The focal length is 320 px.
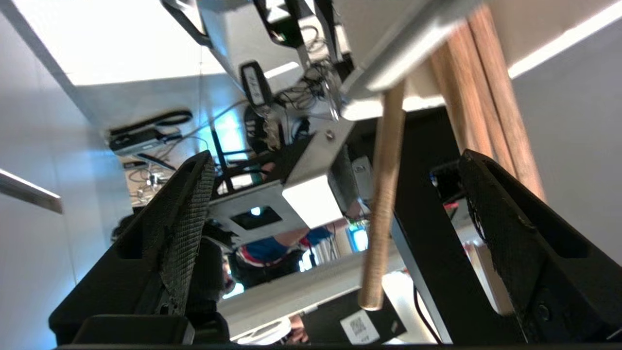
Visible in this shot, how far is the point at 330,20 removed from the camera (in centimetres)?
58.7

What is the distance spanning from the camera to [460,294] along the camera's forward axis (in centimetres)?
25.4

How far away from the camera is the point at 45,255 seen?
0.510m

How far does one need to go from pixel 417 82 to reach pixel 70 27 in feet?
3.116

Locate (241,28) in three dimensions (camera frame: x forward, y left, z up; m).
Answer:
(0.544, 0.117, 0.265)

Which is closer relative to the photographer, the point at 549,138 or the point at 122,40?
the point at 549,138

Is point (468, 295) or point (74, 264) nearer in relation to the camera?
point (468, 295)

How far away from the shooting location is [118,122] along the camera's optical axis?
1229 millimetres

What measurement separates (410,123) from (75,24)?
0.857m

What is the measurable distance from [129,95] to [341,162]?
1029 millimetres

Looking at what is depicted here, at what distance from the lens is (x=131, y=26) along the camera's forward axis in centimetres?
81.2

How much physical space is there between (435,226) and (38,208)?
629 mm

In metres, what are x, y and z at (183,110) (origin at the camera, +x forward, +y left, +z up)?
(1.301, 0.517, 0.293)

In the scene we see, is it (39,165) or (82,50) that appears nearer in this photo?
(39,165)

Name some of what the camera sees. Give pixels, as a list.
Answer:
- person (272,248)

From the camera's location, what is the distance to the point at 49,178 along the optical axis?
2.021 feet

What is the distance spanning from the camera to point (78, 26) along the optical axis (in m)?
0.761

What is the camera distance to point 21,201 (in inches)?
19.13
